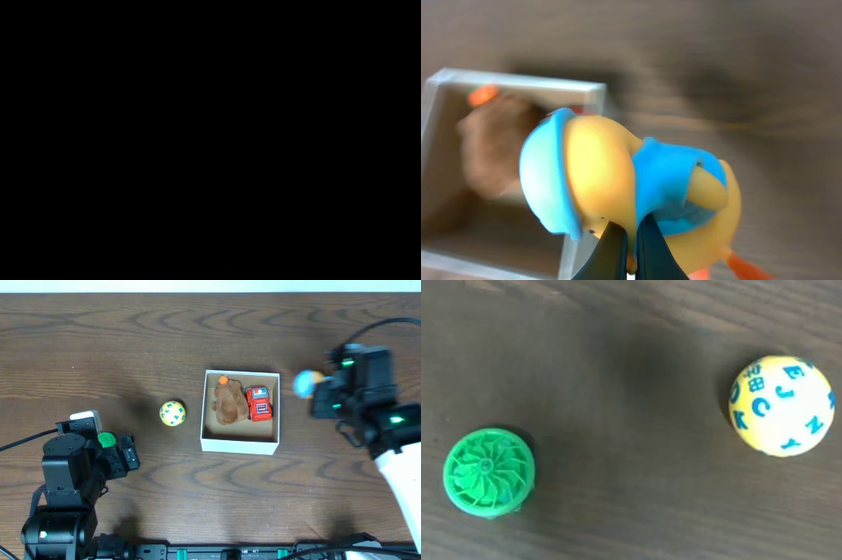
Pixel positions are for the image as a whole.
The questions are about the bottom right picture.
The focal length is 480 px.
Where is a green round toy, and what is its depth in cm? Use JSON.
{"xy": [489, 472], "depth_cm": 27.6}
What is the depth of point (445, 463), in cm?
29.9
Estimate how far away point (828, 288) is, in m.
0.397
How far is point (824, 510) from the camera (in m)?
0.328
